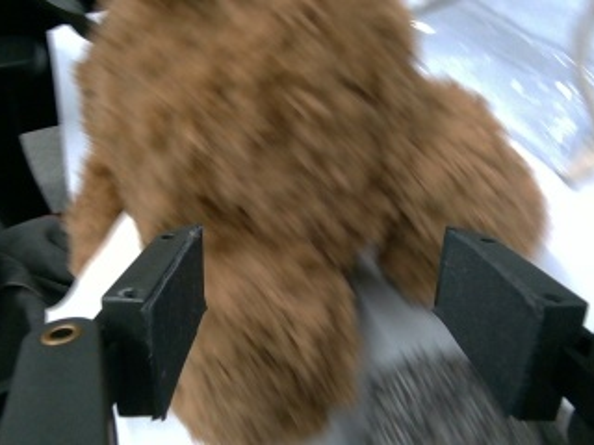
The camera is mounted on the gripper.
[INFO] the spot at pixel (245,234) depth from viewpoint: 0.154 meters
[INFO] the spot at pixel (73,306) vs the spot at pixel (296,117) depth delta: 0.090 meters
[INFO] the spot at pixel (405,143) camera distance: 0.163 meters
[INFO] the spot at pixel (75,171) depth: 0.324 meters
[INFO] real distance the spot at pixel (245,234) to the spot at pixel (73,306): 0.146 meters
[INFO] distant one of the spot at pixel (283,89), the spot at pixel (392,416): the spot at pixel (392,416)
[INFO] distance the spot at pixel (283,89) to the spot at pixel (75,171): 0.254 meters
